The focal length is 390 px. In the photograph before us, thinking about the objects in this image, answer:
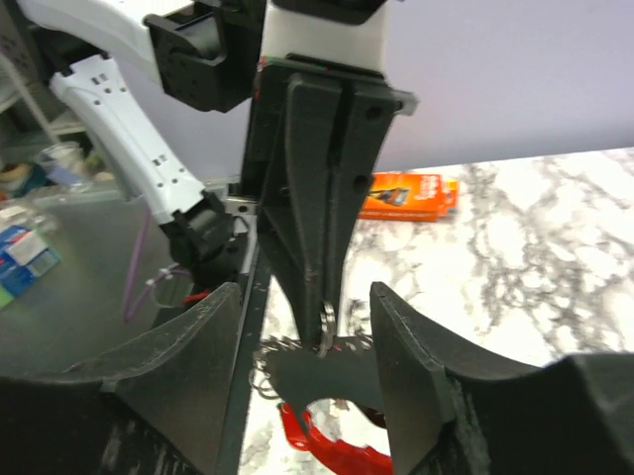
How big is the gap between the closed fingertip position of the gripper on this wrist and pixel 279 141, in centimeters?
7.6

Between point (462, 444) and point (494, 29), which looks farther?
point (494, 29)

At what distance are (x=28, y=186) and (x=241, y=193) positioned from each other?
106.10 inches

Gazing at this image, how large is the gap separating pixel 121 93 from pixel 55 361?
0.37 m

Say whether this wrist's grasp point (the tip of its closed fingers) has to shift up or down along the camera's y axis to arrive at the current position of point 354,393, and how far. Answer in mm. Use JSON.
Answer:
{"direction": "down", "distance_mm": 57}

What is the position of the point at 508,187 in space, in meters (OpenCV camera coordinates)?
(0.323, -0.089, 0.661)

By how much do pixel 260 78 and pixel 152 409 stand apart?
0.14m

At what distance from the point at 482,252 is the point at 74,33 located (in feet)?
1.78

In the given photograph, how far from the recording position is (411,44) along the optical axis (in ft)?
2.06

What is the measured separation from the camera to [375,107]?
0.17m

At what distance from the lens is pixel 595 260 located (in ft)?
1.71

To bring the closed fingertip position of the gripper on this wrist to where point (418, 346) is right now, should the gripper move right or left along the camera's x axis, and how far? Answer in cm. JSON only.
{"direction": "right", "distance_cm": 2.7}

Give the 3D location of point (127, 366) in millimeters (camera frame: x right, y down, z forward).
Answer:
(-36, 24, 72)

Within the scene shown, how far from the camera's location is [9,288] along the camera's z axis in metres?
0.63

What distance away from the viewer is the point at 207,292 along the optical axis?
1.865 ft

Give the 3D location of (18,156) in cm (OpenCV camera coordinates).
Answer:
(-199.7, -54.9, 254.7)

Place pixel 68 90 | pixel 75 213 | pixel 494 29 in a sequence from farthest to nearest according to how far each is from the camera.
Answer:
pixel 75 213, pixel 494 29, pixel 68 90

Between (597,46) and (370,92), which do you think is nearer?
(370,92)

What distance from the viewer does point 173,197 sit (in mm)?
472

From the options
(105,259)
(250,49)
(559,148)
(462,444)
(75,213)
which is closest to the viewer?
(462,444)

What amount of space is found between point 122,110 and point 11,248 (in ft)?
1.21

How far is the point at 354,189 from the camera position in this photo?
18.6 centimetres

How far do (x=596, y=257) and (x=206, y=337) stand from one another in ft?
1.93

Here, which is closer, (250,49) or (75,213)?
(250,49)

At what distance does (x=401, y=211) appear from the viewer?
0.63 metres

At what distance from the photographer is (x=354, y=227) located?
0.19m

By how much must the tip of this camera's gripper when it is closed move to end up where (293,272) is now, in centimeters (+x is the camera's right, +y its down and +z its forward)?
(-0.8, -0.2, 5.5)
